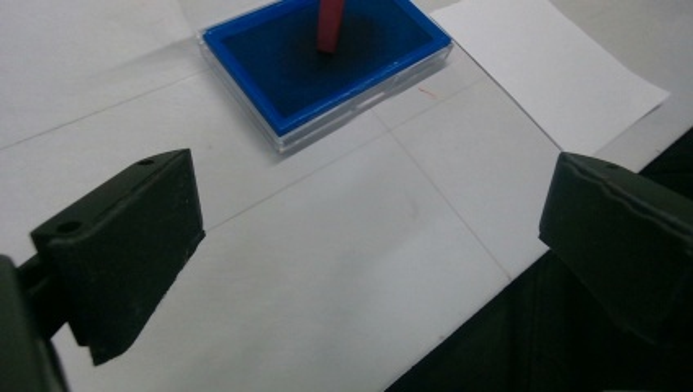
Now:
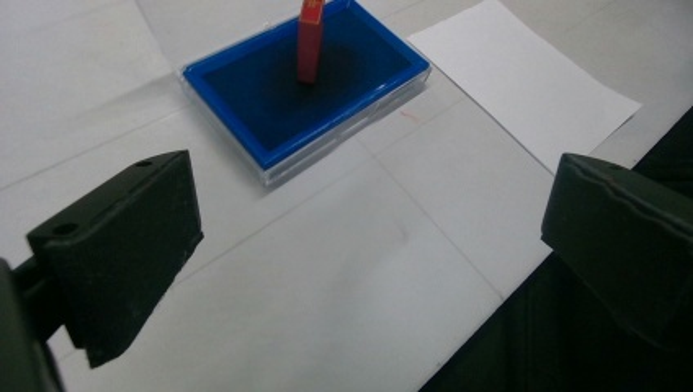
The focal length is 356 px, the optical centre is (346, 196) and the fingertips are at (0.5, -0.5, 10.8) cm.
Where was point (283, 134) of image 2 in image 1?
[299, 103]
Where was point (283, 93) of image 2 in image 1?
[301, 62]
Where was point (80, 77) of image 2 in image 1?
[102, 36]
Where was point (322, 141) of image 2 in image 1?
[338, 112]
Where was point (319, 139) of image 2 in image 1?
[335, 110]
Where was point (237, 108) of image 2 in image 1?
[255, 74]
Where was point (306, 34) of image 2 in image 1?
[328, 2]
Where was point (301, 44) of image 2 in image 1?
[323, 12]
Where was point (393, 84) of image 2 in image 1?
[412, 58]
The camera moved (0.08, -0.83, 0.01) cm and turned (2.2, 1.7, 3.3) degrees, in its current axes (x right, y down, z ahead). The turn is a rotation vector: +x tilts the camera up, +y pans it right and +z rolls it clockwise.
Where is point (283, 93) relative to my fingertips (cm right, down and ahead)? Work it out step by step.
Same point in image 1: (301, 62)
Lens distortion: small, but there's too little parallax to triangulate reliably
Depth by eye ≈ 20.9 cm
Right of the camera = (x − centre x) × depth ÷ focal length = (283 − 346) × 20.9 ÷ 356 = -3.7 cm
Down from the camera = (y − centre y) × depth ÷ focal length = (93 − 196) × 20.9 ÷ 356 = -6.0 cm
Offset = (right, down, depth) − fingertips = (-3.7, -6.0, 20.9) − (0.5, -0.5, 10.8) = (-4.2, -5.5, 10.1) cm
Would the fingertips close on that exact spot? no
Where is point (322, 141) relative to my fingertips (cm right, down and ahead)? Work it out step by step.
Same point in image 1: (338, 112)
Lens distortion: small
Corrected for the turn = (338, 112) rotated by (-2.2, -1.7, -3.3) degrees = (323, 127)
Shift in y = 127 − 141 = -14 px
Pixels from centre = 127 − 196 = -69 px
Depth = (focal length × move down − pixels from centre × move ahead) ÷ shift = (356 × (-0.83) − (-69) × 0.01) ÷ (-14) = (-295.48 − (-0.69)) ÷ (-14) = -294.79 ÷ (-14) = 21.1 cm
Right of the camera = (x − centre x) × depth ÷ focal length = (322 − 346) × 21.1 ÷ 356 = -1.4 cm
Down from the camera = (y − centre y) × depth ÷ focal length = (141 − 196) × 21.1 ÷ 356 = -3.3 cm
Offset = (right, down, depth) − fingertips = (-1.4, -3.3, 21.1) − (0.5, -0.5, 10.8) = (-1.9, -2.8, 10.3) cm
Would the fingertips close on that exact spot? no
